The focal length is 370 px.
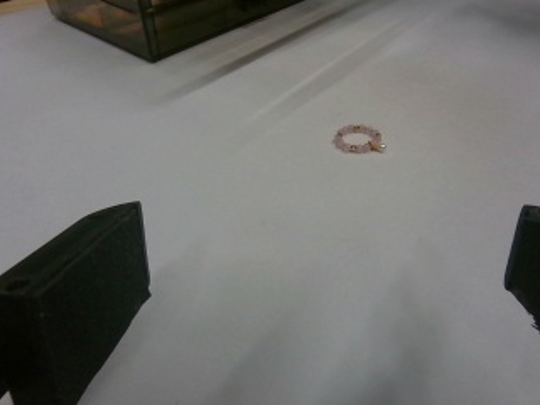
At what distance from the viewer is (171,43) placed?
285mm

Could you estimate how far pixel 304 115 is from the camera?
0.778 feet

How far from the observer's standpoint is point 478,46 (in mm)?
325

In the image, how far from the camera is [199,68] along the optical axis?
0.28m

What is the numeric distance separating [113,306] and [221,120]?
0.17 m

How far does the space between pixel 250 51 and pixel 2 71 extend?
0.586ft

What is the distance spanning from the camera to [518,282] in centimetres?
8.2

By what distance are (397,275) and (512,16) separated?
39.2 cm

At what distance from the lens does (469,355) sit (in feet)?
0.43

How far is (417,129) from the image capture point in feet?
0.76

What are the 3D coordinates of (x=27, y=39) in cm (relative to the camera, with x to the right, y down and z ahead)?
(-19.4, -13.1, 30.5)

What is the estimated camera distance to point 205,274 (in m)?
0.15

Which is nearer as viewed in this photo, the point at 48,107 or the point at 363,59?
the point at 48,107

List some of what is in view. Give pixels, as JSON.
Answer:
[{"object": "bracelet", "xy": [345, 134]}]

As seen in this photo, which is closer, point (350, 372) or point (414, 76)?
point (350, 372)

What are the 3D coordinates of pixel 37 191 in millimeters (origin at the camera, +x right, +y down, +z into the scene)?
(-113, -5, 186)

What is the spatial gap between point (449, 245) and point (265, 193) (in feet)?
0.30

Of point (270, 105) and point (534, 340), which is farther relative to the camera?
point (270, 105)
